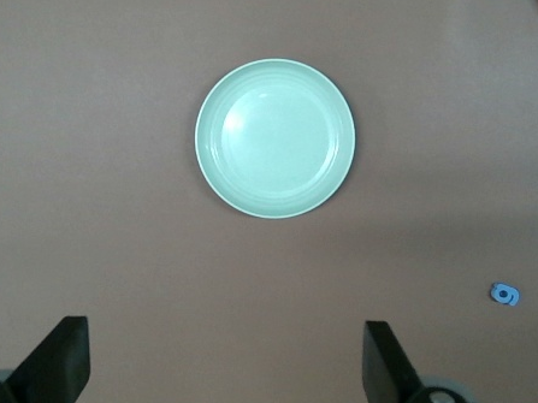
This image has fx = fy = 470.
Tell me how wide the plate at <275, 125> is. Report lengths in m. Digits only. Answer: 0.200
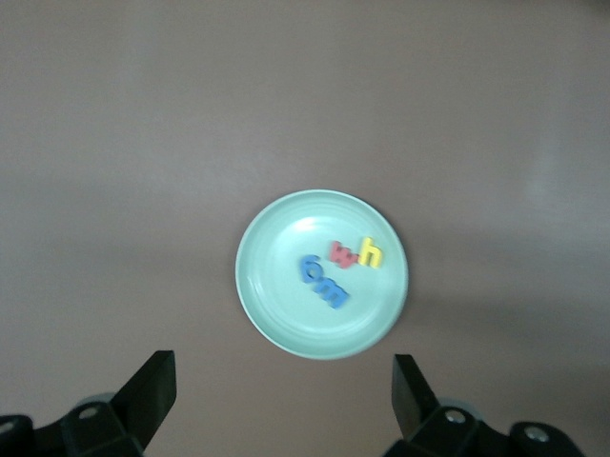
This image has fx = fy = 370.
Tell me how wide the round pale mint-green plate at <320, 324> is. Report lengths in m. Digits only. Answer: 0.201
